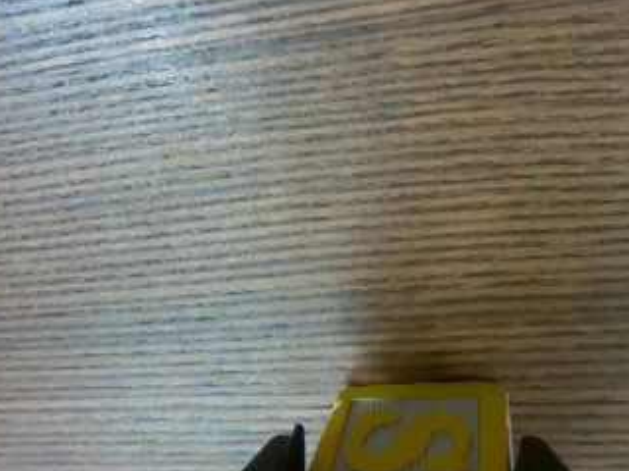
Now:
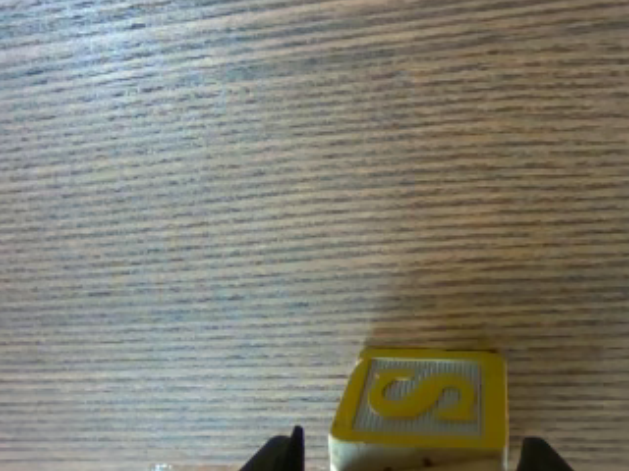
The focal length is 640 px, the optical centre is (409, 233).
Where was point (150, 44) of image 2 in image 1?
[91, 23]
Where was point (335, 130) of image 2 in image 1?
[311, 123]
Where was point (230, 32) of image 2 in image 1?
[184, 7]
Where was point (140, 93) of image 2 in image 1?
[83, 82]
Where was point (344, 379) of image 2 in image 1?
[327, 417]
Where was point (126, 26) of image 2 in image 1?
[62, 2]
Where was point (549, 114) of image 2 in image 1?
[568, 100]
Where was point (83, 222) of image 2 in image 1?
[28, 233]
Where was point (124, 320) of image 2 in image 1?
[81, 344]
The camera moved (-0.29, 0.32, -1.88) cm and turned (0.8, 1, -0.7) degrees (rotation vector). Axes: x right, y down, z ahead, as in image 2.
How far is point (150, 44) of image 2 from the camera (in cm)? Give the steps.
In image 1: (91, 23)
Lens distortion: small
With the camera's turn undone = (91, 23) rotated by (-0.8, -1, 0.7) degrees = (81, 27)
Shift in x = 81 - 150 = -69 px
Pixels from centre = 81 - 409 = -328 px
Depth = (focal length * move right - pixels from centre * move ahead) / shift = (640 * (-0.29) - (-328) * (-1.88)) / (-69) = (-185.6 - 616.64) / (-69) = -802.24 / (-69) = 11.6 cm
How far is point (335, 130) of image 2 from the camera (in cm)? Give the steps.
In image 1: (311, 123)
Lens distortion: small
With the camera's turn undone = (311, 123) rotated by (-0.8, -1, 0.7) degrees = (301, 131)
Shift in x = 301 - 335 = -34 px
Pixels from centre = 301 - 409 = -108 px
Depth = (focal length * move right - pixels from centre * move ahead) / shift = (640 * (-0.29) - (-108) * (-1.88)) / (-34) = (-185.6 - 203.04) / (-34) = -388.64 / (-34) = 11.4 cm
